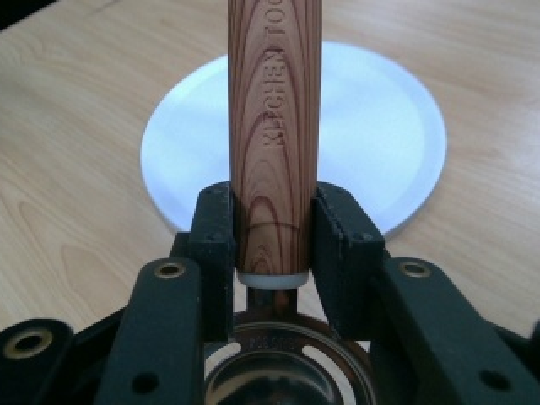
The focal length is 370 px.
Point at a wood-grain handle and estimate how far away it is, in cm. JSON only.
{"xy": [274, 134], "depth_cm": 9.0}
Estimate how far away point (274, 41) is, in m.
0.09
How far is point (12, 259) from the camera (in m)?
0.24
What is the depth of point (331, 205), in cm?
9.0
